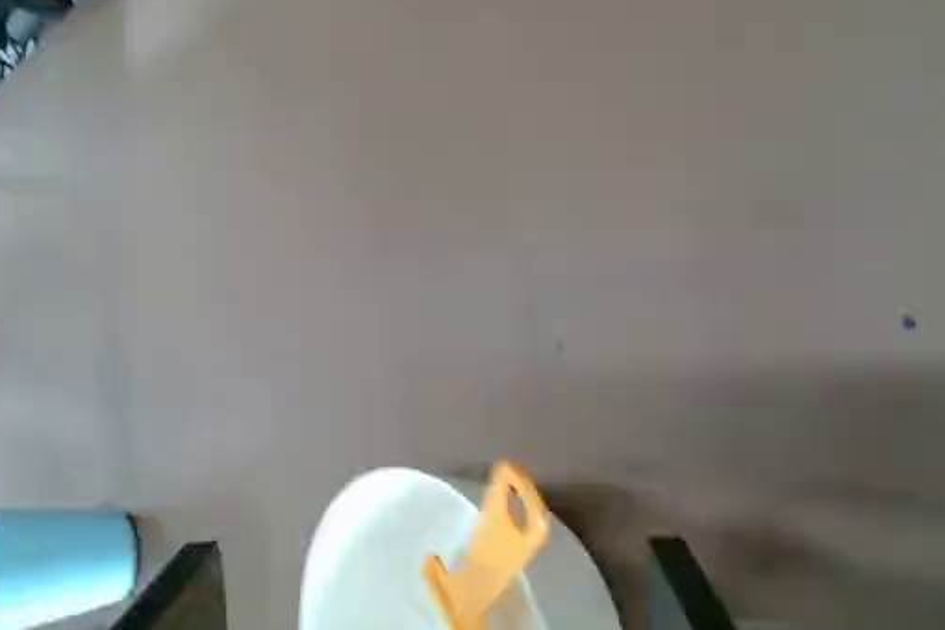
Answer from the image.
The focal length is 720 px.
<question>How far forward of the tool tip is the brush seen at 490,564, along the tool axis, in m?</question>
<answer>0.04 meters from the fingertips.</answer>
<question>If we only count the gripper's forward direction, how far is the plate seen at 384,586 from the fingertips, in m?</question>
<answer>0.08 meters along the approach axis.</answer>
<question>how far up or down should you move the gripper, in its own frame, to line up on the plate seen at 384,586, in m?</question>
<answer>Move the gripper 0.06 meters down.</answer>
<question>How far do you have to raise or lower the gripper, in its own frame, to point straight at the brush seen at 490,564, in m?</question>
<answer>It's 0.03 meters down.</answer>
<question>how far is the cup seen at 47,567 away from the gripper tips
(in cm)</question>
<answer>My estimate: 39 centimeters.</answer>
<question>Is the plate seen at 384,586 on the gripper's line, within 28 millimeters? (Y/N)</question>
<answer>N</answer>
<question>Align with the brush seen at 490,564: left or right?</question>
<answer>I'd say right.</answer>
